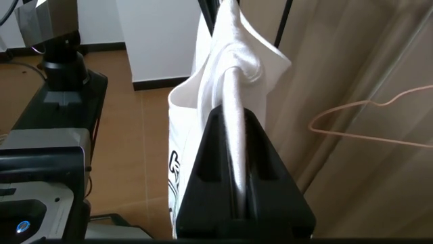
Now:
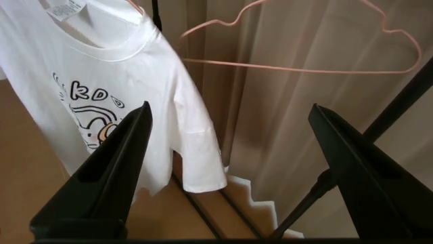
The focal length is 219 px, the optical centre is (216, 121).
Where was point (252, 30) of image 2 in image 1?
[367, 88]
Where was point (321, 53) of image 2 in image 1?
out of view
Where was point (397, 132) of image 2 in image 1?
out of view
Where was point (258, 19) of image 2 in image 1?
[380, 80]
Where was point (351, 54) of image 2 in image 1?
out of view
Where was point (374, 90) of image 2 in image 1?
out of view
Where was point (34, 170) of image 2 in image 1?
[125, 151]
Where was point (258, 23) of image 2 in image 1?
[379, 84]
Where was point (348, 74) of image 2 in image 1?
out of view
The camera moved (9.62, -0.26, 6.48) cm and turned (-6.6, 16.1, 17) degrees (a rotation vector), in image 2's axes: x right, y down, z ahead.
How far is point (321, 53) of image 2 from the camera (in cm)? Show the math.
Same point in image 1: out of view, so can't triangulate
Depth: about 53.2 cm
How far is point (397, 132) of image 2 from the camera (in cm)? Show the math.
Same point in image 1: out of view, so can't triangulate
Depth: about 48.9 cm
